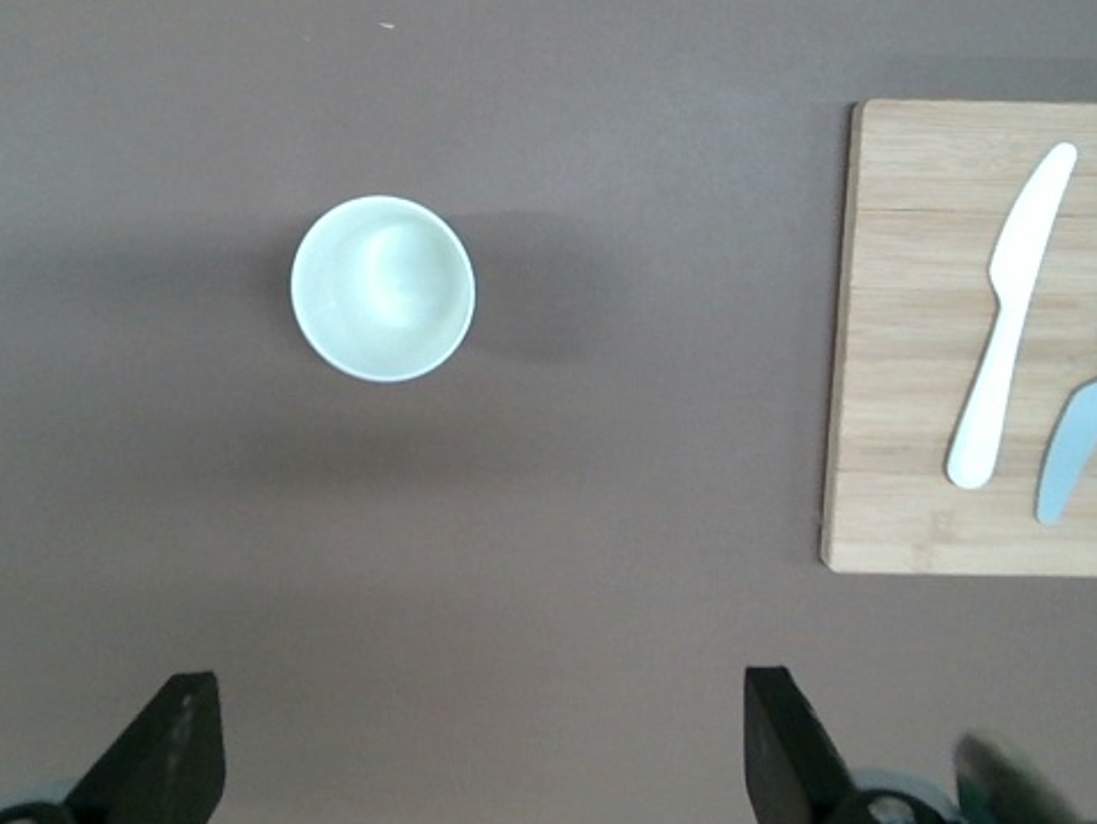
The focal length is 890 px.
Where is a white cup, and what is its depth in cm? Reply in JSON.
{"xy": [379, 274], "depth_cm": 41.5}
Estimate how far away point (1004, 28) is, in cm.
42.6
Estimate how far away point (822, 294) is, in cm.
44.7
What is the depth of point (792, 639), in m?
0.476
